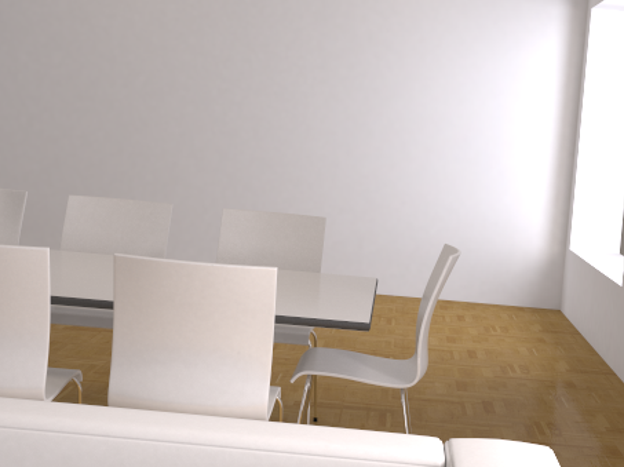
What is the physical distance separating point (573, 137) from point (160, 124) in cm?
337

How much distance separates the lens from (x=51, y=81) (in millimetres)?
10077

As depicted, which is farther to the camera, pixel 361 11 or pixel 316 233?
pixel 361 11

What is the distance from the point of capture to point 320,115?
994cm

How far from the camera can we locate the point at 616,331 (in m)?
7.41

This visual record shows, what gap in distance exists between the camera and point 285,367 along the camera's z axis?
268 inches

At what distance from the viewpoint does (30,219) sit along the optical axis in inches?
401

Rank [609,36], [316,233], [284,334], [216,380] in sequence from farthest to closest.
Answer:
[609,36] → [316,233] → [284,334] → [216,380]

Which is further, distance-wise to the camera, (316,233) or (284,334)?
(316,233)

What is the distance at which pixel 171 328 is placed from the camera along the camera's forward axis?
144 inches

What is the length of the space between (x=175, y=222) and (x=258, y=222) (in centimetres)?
454

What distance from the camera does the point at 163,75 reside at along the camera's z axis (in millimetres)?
10002

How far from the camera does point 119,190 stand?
1011cm

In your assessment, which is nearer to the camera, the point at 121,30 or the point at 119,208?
the point at 119,208

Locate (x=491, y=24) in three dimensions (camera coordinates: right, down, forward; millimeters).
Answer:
(1453, -1701, 9770)

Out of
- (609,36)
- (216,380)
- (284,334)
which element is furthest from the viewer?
(609,36)

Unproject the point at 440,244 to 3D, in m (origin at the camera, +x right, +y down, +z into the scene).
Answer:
(1.05, 0.09, 9.95)

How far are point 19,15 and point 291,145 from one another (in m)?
2.43

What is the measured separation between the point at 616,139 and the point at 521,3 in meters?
1.35

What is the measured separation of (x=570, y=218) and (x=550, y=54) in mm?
1346

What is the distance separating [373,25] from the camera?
9.84m

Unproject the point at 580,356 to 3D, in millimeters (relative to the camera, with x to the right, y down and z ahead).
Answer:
(1736, 794, 7841)

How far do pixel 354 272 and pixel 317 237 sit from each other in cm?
447
